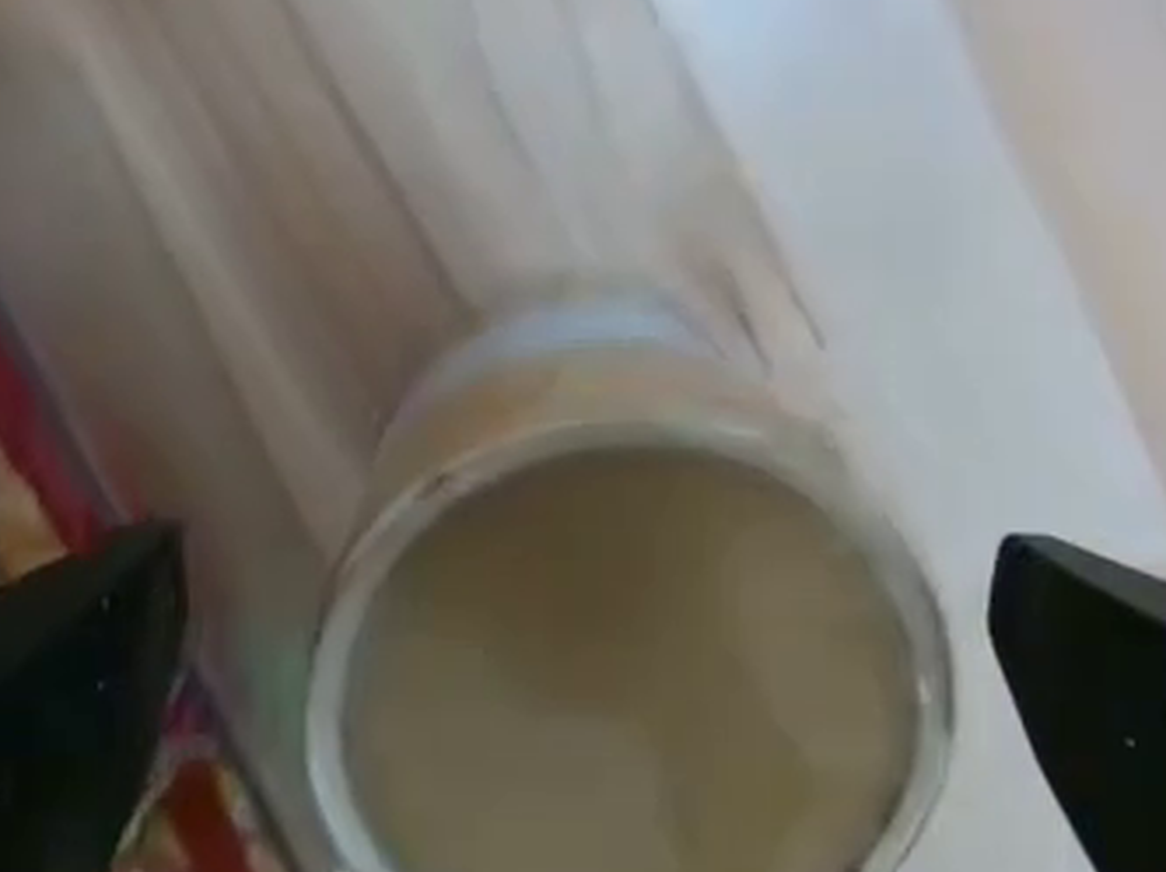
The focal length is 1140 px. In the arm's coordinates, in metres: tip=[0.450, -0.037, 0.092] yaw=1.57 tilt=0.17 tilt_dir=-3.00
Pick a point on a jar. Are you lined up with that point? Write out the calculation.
Jar: at (621, 667)
Where the gripper would land: (602, 577)
Gap right in the image ≈ 0.001 m
Gap up in the image ≈ -0.005 m
Image right, in the arm's axes = (cos(yaw), sin(yaw)) = (cos(1.57), sin(1.57)) = (0.001, 1.000)
Image up, in the arm's axes = (-sin(yaw), cos(yaw)) = (-1.000, 0.001)
Move = gap right × image right + gap up × image up = 0.001 × (0.001, 1.000) + (-0.005) × (-1.000, 0.001) = (0.005, 0.001) m
New position = tip + move = (0.450, -0.037) + (0.005, 0.001) = (0.455, -0.036) m
Distance to move = √(0.005² + 0.001²) = 0.005 m
Lined up (within 0.02 m)? 0.005 < 0.02, so yes
